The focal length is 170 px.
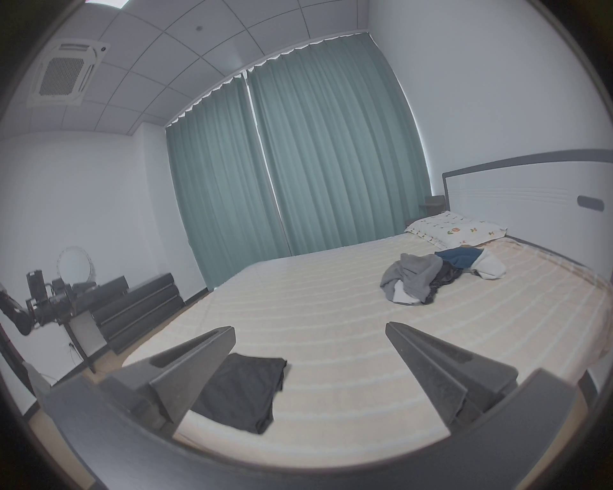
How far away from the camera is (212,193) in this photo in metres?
2.00

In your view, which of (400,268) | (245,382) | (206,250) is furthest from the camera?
(206,250)

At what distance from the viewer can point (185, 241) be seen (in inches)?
86.78

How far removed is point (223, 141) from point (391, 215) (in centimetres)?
221.8

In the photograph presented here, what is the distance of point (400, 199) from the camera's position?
1.57 m

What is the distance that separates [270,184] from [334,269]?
128.7 centimetres

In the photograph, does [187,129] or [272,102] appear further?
[187,129]

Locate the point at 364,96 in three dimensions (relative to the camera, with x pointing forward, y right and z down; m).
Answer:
(1.338, 0.621, -1.588)

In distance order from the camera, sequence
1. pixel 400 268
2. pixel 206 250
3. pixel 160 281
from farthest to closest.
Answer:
pixel 206 250
pixel 160 281
pixel 400 268

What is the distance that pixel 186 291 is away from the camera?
81.73 inches

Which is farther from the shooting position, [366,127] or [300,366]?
[366,127]

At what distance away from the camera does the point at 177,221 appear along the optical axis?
2.12m

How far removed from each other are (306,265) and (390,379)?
968 mm

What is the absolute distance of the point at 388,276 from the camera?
2.060 feet

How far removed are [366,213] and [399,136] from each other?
914 millimetres

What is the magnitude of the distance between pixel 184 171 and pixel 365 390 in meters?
2.98

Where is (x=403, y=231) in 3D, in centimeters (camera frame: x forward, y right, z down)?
(165.9, 106.6, -15.0)

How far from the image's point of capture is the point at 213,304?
2.984ft

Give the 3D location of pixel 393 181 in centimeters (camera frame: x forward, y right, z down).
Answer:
(153.5, 91.2, -65.7)

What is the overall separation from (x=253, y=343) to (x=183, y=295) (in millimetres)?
2218

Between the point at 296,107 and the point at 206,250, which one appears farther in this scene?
the point at 206,250

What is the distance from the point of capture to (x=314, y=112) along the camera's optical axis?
4.903 feet

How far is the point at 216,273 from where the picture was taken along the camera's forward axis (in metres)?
2.31
